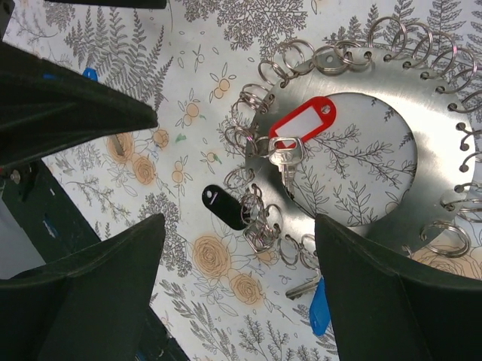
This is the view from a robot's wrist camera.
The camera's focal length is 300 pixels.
Operator: gripper left of the red-capped key? (yes/no)
Robot: Yes.
Operator: From the blue tag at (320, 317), is the gripper toward the left or right edge of the image?
Robot: Left.
Operator: For moving the red-capped key to the blue tag, state the direction in the image: up or down.
Robot: Down.
Operator: Can you tell me whether moving the gripper 100 millimetres forward would leave its fingertips short of the red-capped key? (yes/no)
Robot: No.
